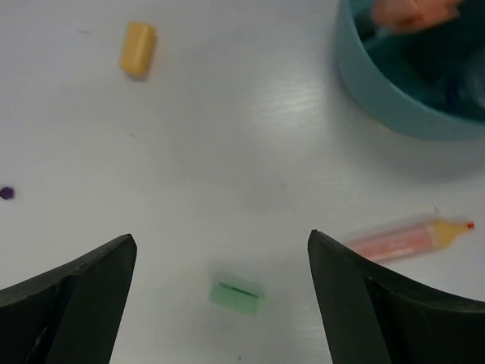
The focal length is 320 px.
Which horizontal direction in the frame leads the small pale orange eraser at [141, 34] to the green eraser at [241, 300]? Right.
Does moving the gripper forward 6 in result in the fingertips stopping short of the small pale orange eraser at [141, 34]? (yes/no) Yes.
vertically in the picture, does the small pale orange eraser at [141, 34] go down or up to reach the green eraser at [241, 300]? Down.
